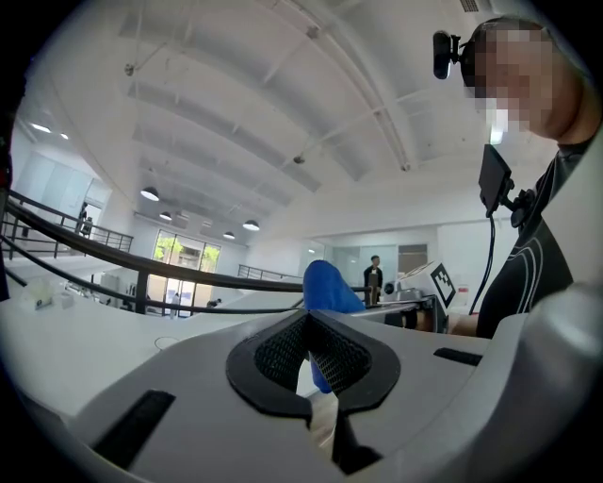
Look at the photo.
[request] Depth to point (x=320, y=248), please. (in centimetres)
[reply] About 464.6 centimetres.
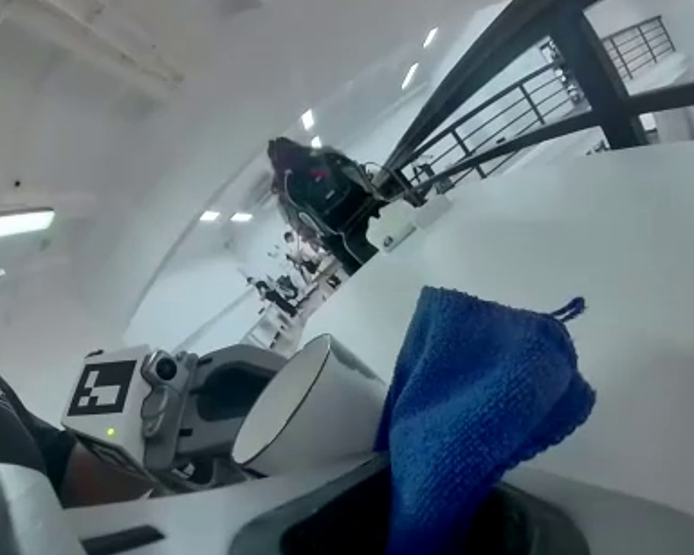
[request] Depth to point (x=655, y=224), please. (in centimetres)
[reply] About 12.2 centimetres.
